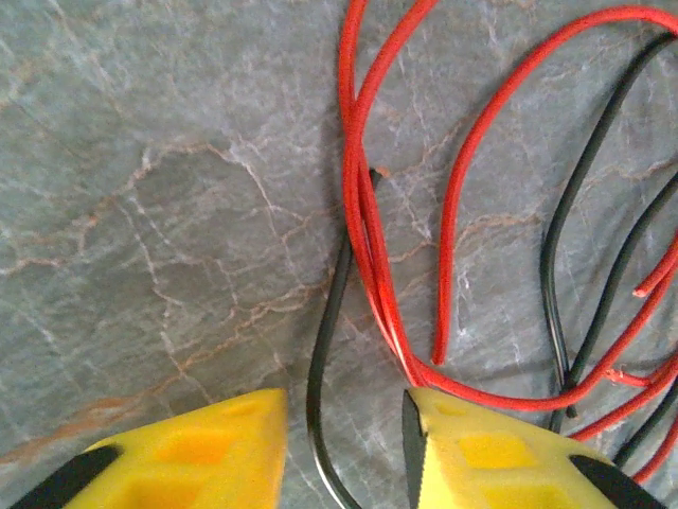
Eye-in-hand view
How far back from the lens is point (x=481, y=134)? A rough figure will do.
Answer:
Maybe 0.10 m.
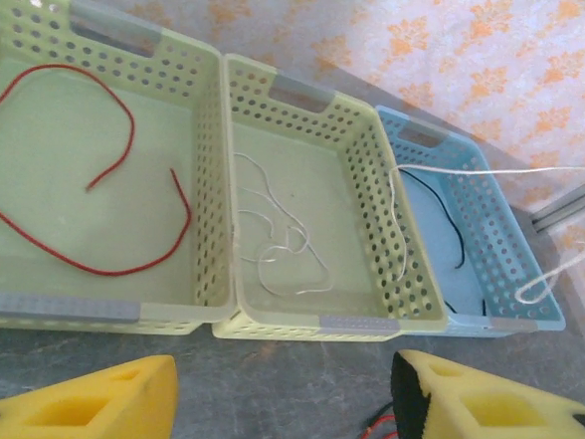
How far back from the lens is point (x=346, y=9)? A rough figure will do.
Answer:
Maybe 0.46 m.
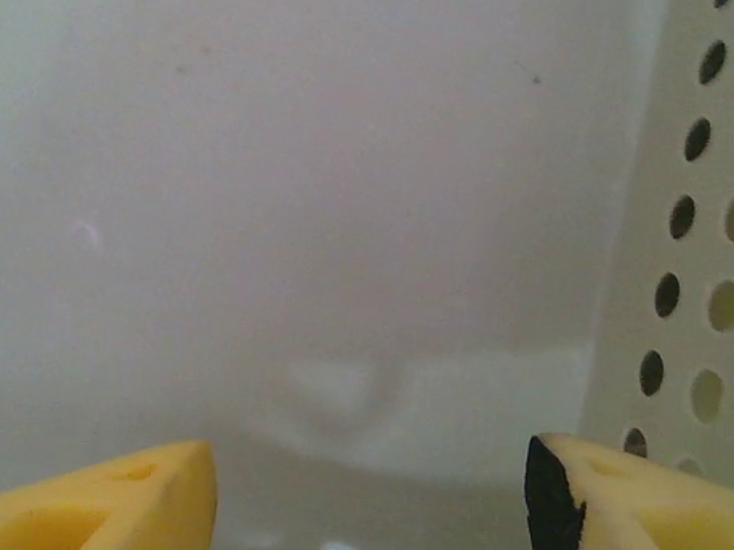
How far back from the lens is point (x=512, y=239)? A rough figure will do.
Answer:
Maybe 0.14 m.
